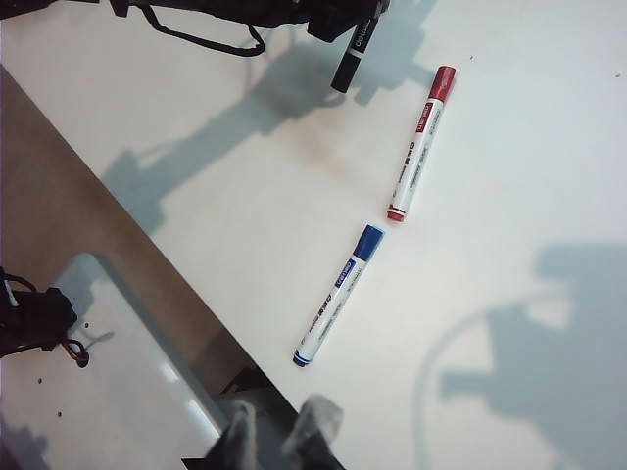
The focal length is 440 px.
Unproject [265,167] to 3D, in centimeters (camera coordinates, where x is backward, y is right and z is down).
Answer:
(-46.3, -5.5, -6.8)

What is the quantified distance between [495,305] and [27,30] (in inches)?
27.96

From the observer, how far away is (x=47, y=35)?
615mm

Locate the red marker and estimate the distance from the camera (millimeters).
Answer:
[420,146], 397 millimeters

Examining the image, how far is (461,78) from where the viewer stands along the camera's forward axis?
40.5cm

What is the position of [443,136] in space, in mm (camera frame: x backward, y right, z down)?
(-403, 112, -88)

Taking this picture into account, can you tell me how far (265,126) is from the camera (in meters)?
0.471

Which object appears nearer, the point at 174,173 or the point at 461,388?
the point at 461,388

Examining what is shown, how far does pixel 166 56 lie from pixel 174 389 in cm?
38.0

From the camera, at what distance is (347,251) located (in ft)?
1.376

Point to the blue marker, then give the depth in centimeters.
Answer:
(338, 296), 40.5 centimeters

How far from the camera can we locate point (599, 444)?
329 millimetres

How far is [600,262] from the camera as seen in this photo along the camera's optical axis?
1.136 ft

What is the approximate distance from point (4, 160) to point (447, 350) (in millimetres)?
2025

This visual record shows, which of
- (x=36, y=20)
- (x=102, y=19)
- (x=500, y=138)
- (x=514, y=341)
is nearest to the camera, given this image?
(x=514, y=341)

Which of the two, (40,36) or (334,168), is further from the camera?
(40,36)

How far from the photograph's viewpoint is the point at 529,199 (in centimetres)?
37.1

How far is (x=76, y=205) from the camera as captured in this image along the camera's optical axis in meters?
1.630

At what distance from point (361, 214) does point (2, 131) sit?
1.991m
